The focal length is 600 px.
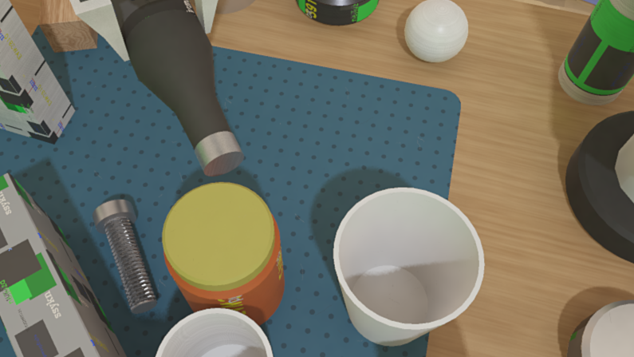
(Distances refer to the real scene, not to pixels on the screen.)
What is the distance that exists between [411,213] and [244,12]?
300 millimetres

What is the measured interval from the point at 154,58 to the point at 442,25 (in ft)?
0.816

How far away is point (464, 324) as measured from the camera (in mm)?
452

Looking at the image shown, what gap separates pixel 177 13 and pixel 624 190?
363mm

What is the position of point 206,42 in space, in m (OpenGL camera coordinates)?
(-0.081, 0.099, -0.441)

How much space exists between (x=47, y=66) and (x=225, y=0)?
0.181 meters

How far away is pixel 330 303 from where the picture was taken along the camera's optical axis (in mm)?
457

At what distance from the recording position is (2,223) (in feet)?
1.242

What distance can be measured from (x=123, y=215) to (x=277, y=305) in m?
0.138

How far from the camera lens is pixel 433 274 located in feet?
1.436

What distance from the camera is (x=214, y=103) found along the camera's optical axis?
423 mm

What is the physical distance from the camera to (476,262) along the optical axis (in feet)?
1.210

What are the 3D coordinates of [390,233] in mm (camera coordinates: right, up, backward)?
(52, -39, -428)

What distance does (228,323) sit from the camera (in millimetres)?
385

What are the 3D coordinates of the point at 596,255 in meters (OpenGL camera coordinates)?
(0.221, -0.061, -0.479)

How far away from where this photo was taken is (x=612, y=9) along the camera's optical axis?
0.466 meters

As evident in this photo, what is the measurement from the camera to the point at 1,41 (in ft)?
1.382
